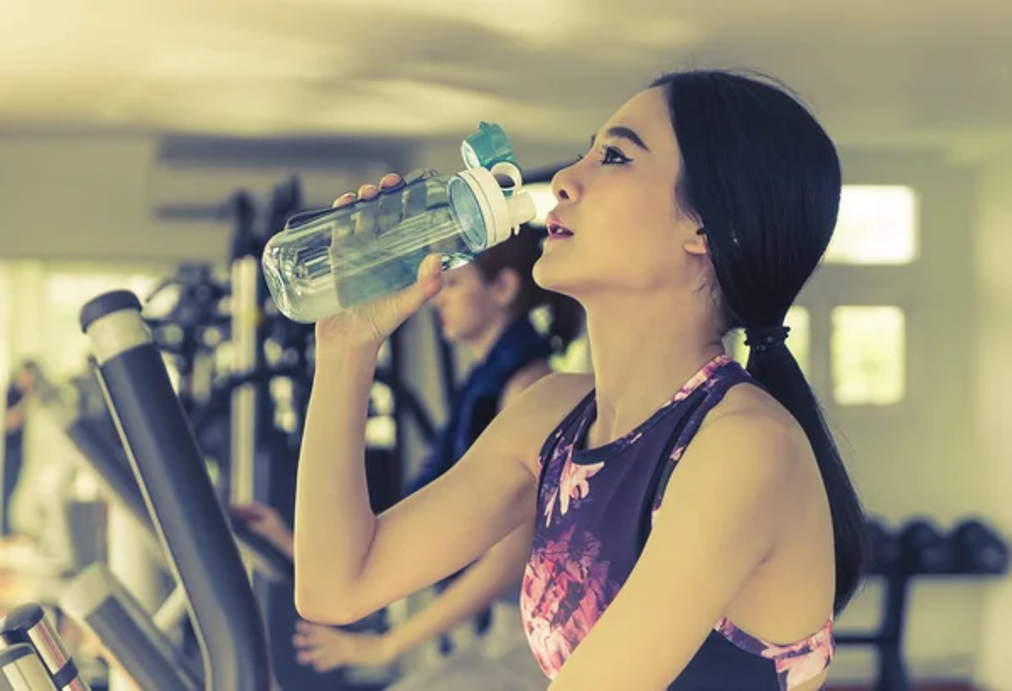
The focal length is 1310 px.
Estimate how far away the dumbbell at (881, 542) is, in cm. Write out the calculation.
Opposite edges: (875, 517), (876, 576)
Physical span ≈ 22.4 cm
Apparent span = √((876 - 875)² + (576 - 517)²) = 59 px
Depth = focal length · physical span / apparent span = 1310 · 22.4 / 59 = 497.4 cm
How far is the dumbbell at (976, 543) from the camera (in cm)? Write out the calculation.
Opposite edges: (950, 546), (1007, 546)
Physical span ≈ 22.7 cm
Apparent span = 1007 - 950 = 57 px
Depth = focal length · physical span / apparent span = 1310 · 22.7 / 57 = 521.7 cm
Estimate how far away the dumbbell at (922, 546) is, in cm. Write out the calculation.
Opposite edges: (922, 519), (922, 574)
Physical span ≈ 21.6 cm
Apparent span = 574 - 519 = 55 px
Depth = focal length · physical span / apparent span = 1310 · 21.6 / 55 = 514.5 cm
